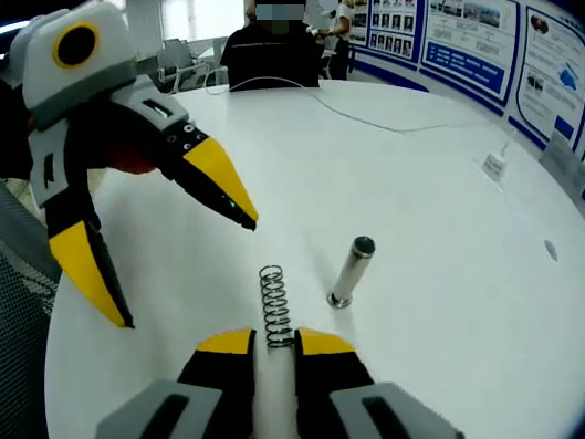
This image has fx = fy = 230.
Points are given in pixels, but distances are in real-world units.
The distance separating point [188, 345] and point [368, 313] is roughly 115 millimetres.
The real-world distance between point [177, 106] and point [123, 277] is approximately 133 millimetres.
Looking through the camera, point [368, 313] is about 138 millimetres away.
